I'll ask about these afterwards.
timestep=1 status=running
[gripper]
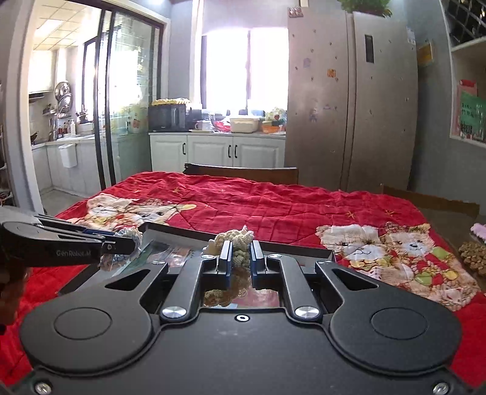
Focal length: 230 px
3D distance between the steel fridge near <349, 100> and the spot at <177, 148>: 1.55 m
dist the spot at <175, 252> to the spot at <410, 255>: 0.43 m
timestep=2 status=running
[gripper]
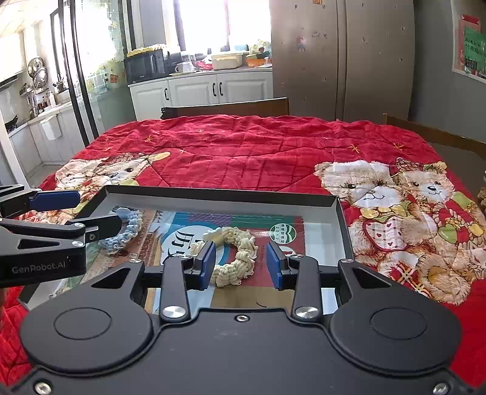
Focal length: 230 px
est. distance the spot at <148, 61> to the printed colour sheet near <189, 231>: 2.01 m
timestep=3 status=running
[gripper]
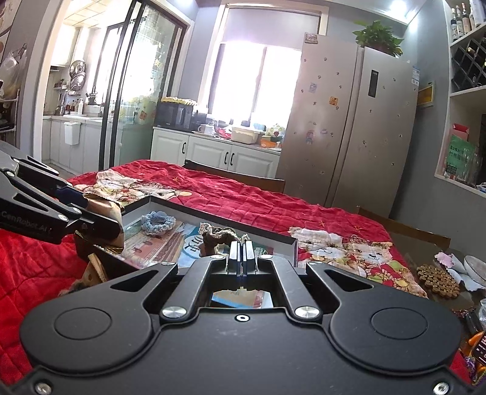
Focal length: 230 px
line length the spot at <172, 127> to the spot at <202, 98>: 0.53 m
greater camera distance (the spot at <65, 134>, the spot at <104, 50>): The spot at <104, 50>
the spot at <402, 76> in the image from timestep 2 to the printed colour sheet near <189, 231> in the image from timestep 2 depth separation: 0.73 m
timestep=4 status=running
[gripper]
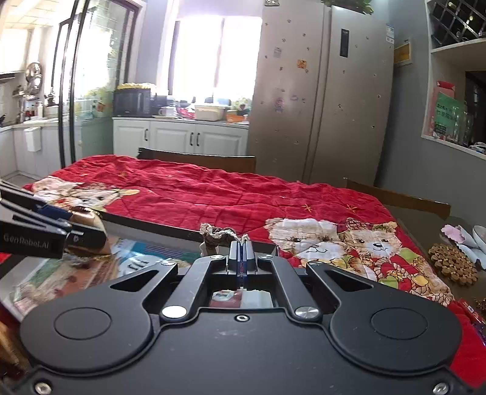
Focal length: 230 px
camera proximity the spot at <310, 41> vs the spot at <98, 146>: The spot at <310, 41>
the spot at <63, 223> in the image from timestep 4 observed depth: 0.13 m
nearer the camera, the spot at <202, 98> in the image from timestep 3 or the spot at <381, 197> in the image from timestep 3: The spot at <381, 197> in the image from timestep 3
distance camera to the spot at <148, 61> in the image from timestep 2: 1.66 m
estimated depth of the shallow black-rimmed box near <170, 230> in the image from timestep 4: 0.29 m
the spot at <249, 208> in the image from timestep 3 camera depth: 0.60 m
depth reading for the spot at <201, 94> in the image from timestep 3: 2.37 m
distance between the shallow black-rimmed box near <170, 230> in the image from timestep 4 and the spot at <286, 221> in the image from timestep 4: 0.22 m
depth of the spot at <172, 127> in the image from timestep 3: 2.16 m
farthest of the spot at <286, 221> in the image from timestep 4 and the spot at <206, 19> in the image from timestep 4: The spot at <206, 19> in the image from timestep 4
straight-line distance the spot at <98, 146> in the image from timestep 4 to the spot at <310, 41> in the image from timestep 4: 2.07 m
